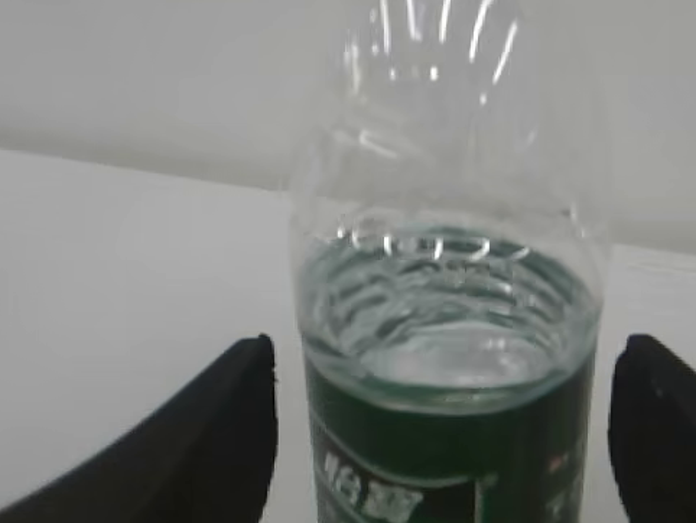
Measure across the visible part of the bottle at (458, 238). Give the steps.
True size ≈ 14.8 cm
Edges: (292, 238), (607, 238)
Size in the image = 607 - 292 = 315 px
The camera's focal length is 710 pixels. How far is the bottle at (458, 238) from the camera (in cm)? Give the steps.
Depth = focal length * true size / size in the image = 710 * 14.8 / 315 = 33.4 cm
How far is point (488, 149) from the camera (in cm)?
34.8
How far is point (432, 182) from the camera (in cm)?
35.4
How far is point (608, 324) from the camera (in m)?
0.274
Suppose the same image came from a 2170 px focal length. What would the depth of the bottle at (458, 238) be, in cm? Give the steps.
Depth = focal length * true size / size in the image = 2170 * 14.8 / 315 = 102.0 cm
